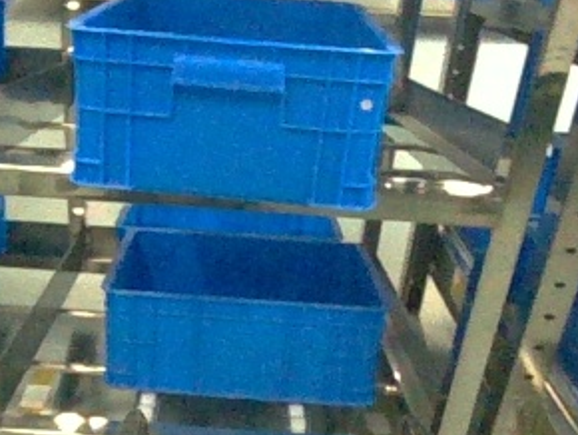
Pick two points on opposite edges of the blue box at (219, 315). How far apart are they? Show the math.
Physical span ≈ 39.8 cm
Edges: (108, 307), (383, 327)
Apparent span = sqrt((383 - 108)^2 + (327 - 307)^2) = 276 px
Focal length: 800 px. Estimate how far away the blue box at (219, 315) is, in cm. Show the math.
Distance = focal length * physical span / apparent span = 800 * 39.8 / 276 = 115.4 cm
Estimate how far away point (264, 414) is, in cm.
126.0
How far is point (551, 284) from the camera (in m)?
1.010
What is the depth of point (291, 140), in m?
0.788
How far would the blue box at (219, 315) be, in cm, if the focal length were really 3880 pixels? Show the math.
Distance = focal length * physical span / apparent span = 3880 * 39.8 / 276 = 559.5 cm
